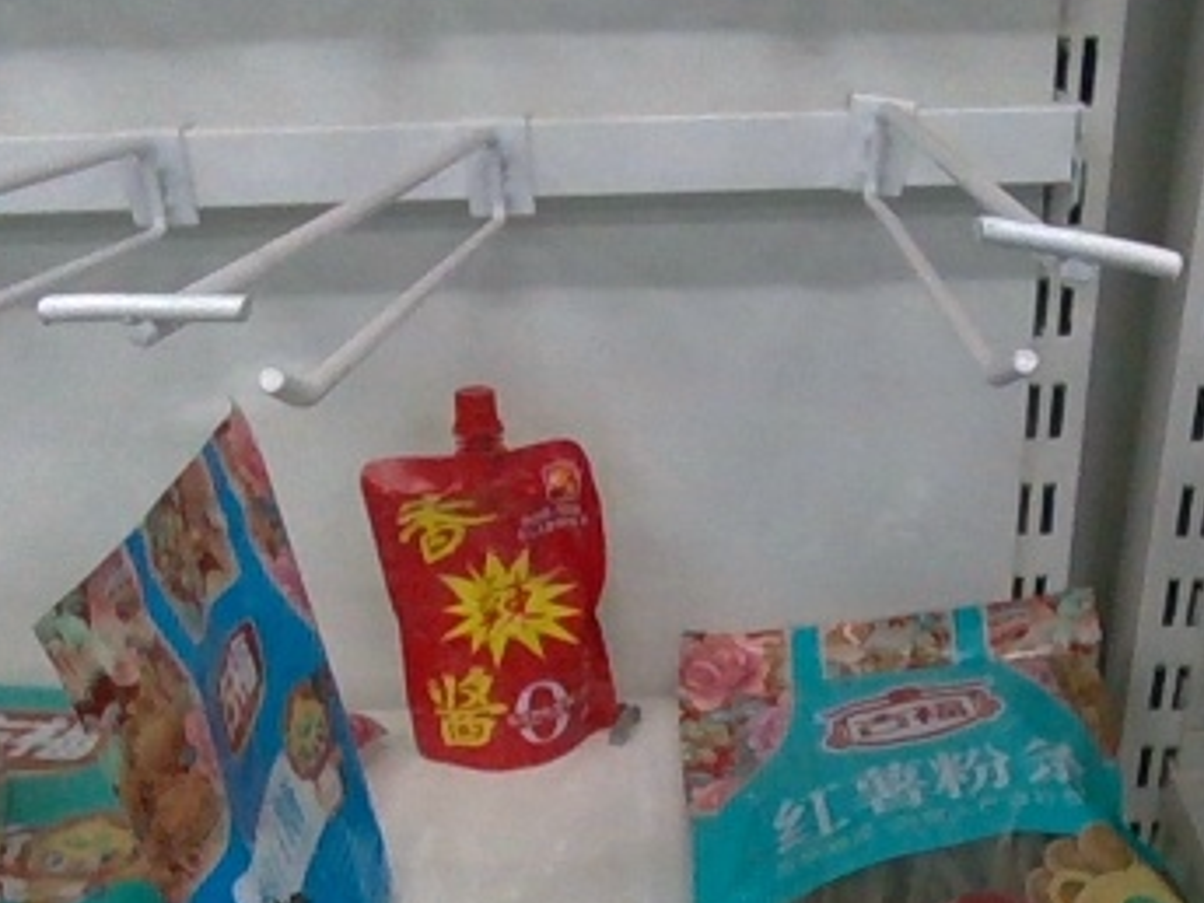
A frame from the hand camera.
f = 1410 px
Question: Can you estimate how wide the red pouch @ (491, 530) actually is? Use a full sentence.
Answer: The physical width of the red pouch @ (491, 530) comes out to 9.4 centimetres.

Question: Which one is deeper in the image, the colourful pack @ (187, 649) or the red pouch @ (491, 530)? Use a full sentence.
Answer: Given the red pouch @ (491, 530) and the colourful pack @ (187, 649), the farther one from the lens is the red pouch.

